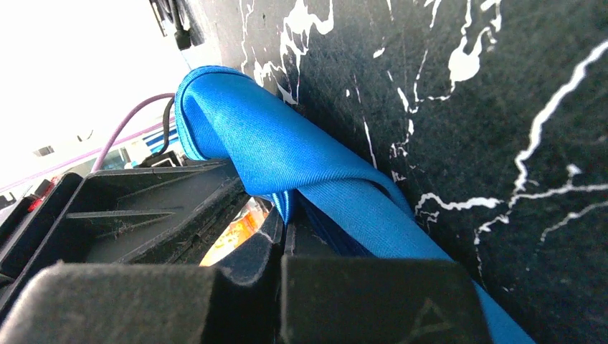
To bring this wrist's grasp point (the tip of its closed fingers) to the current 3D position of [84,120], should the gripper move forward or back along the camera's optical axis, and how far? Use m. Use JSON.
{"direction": "forward", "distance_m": 0.509}

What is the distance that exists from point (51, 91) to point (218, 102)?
2.168 feet

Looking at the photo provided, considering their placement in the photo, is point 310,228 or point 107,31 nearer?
point 310,228

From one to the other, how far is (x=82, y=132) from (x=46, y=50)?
19.3 centimetres

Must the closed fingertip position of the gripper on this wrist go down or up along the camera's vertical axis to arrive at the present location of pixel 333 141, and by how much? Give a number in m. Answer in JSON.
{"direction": "up", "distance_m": 0.029}

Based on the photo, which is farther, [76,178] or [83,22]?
[83,22]

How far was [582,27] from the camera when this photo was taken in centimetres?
3.9

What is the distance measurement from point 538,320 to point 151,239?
0.406ft

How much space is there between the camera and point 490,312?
69 millimetres

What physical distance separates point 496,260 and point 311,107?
8.3 cm

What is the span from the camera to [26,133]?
628 millimetres

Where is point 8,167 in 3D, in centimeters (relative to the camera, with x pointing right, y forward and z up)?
(-63.1, 65.6, 1.7)

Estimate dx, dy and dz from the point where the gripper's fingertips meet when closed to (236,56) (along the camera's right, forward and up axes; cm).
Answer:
(-3.5, 4.7, 9.2)

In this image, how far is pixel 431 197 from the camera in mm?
82

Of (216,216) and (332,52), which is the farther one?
(216,216)

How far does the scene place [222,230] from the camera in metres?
0.133

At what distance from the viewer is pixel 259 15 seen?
13.0 centimetres

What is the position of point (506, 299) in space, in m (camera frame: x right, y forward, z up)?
(0.048, 0.073, -0.030)

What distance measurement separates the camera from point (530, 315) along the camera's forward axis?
69mm

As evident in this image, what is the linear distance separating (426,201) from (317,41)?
59 mm

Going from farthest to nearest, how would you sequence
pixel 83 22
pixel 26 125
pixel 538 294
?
pixel 26 125 → pixel 83 22 → pixel 538 294

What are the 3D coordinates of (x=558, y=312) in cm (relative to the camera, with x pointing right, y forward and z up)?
(5.1, 6.1, -2.7)

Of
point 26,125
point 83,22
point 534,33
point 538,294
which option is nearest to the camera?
point 534,33

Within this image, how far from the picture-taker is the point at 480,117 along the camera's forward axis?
0.058 meters

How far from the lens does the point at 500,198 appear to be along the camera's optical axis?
0.203 feet

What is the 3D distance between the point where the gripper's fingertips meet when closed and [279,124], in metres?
0.055

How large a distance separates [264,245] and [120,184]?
0.091 m
